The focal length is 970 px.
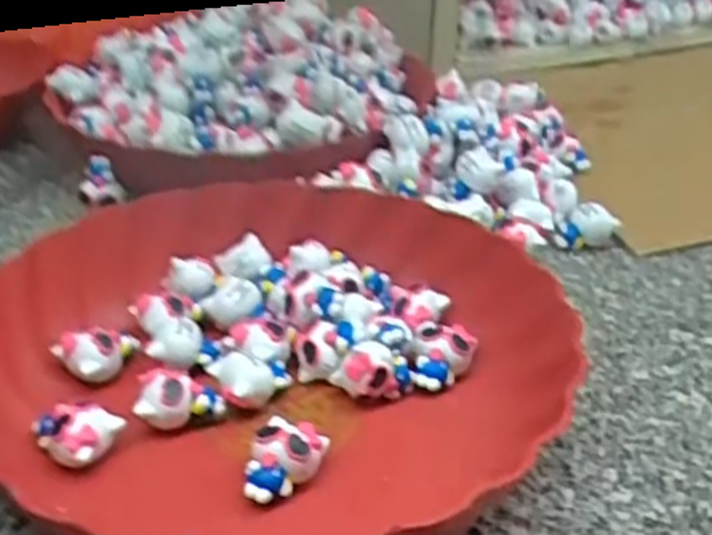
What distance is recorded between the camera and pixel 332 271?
0.462m

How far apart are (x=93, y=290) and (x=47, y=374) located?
0.058 meters

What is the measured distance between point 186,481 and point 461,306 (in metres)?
0.157

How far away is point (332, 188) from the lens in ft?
1.718

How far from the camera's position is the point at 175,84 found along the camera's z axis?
0.583 m

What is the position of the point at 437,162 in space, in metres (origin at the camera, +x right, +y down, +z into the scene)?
(0.048, -0.061, 0.564)

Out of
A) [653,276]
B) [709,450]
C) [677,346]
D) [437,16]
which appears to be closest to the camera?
[709,450]

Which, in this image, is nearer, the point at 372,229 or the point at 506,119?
the point at 372,229

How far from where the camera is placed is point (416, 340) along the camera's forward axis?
427 mm

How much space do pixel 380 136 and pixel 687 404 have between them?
0.235 m

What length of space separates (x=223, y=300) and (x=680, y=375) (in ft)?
0.698

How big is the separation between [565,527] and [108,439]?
0.582ft

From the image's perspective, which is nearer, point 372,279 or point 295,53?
point 372,279

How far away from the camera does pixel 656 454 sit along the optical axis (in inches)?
15.43

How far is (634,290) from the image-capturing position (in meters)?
0.507

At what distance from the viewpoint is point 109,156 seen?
1.821 feet

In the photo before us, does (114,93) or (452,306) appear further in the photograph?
(114,93)

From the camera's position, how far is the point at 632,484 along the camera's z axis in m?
0.378

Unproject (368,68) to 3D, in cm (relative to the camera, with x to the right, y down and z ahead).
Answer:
(0.9, -13.8, 66.9)

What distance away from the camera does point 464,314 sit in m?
0.456

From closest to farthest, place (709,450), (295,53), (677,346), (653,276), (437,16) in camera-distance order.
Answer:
(709,450) → (677,346) → (653,276) → (295,53) → (437,16)

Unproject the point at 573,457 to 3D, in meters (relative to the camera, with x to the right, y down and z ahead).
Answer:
(0.088, 0.077, 0.392)

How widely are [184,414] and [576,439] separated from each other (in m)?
0.161
